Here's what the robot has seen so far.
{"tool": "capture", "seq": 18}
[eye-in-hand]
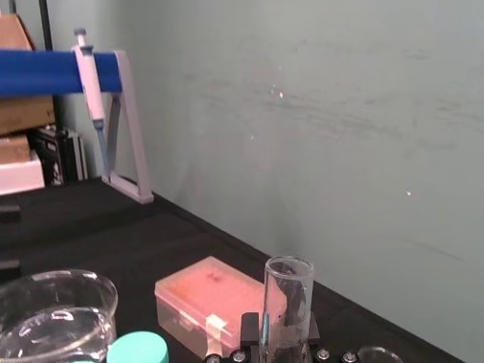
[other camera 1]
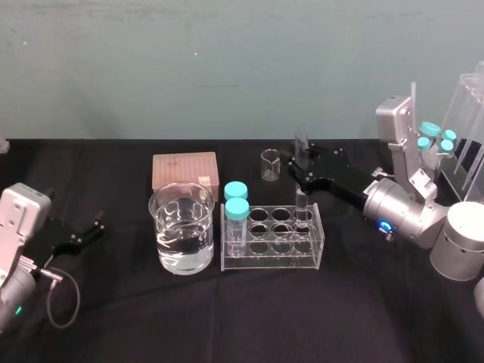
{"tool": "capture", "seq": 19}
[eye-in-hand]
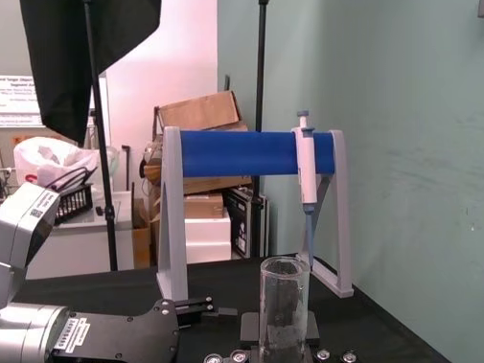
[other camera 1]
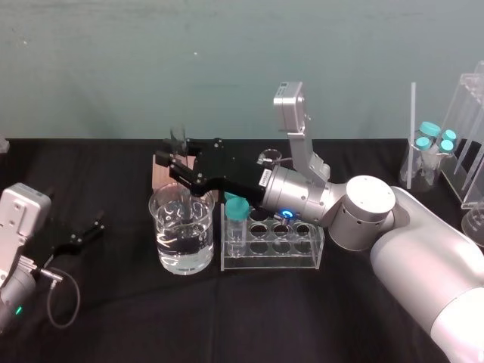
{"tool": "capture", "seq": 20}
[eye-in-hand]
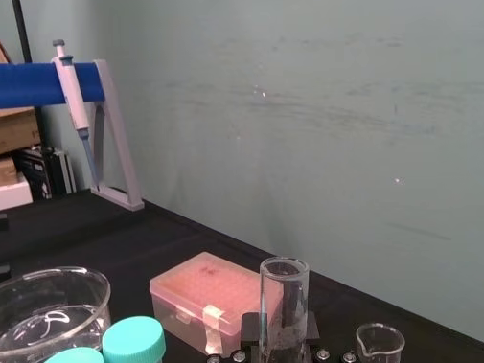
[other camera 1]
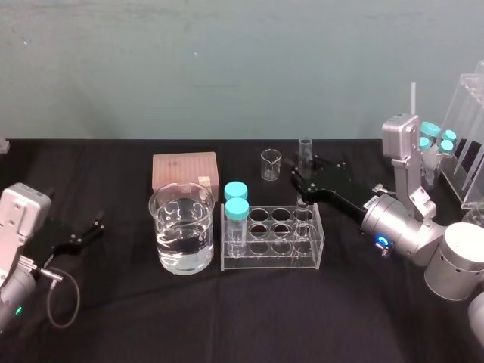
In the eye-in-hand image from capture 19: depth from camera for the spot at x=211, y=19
257.8 centimetres
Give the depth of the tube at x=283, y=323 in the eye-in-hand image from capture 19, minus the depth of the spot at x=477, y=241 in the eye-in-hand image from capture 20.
-46.6 centimetres
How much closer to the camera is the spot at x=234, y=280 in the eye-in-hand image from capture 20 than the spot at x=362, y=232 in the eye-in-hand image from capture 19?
70.8 centimetres
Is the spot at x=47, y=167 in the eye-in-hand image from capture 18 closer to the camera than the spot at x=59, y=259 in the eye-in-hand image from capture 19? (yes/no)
No
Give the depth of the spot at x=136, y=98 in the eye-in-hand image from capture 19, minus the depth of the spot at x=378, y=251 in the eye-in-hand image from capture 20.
180.8 centimetres
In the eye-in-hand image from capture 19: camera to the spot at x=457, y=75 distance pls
76.1 centimetres
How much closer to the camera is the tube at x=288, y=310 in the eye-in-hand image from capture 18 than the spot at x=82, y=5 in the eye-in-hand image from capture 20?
117.2 centimetres
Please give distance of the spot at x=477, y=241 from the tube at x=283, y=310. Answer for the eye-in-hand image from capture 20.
60.1 centimetres
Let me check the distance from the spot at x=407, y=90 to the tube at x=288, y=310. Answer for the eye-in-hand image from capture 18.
59.9 centimetres
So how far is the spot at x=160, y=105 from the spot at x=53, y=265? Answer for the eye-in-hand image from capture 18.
77.4 centimetres
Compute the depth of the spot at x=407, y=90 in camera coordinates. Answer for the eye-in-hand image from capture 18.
63.7 centimetres
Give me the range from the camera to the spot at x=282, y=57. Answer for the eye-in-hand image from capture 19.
158.0 centimetres
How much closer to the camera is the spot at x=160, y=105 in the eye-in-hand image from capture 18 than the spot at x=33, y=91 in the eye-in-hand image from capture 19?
128.8 centimetres
